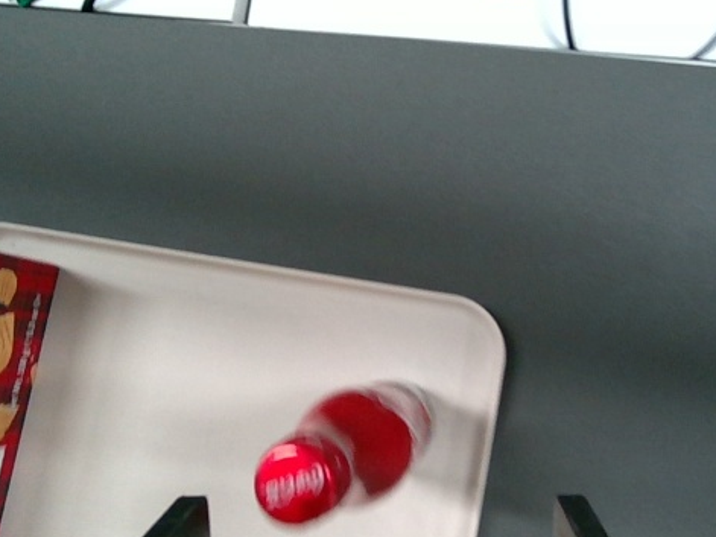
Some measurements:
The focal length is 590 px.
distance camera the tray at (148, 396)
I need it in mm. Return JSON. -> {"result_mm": 390}
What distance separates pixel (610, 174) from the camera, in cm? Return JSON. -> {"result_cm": 35.6}
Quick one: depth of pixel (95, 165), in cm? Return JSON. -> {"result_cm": 42.5}
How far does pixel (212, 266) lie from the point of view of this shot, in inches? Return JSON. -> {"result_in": 15.6}
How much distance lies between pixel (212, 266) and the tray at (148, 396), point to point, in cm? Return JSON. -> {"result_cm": 9.4}
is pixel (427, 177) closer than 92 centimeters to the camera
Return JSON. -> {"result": true}
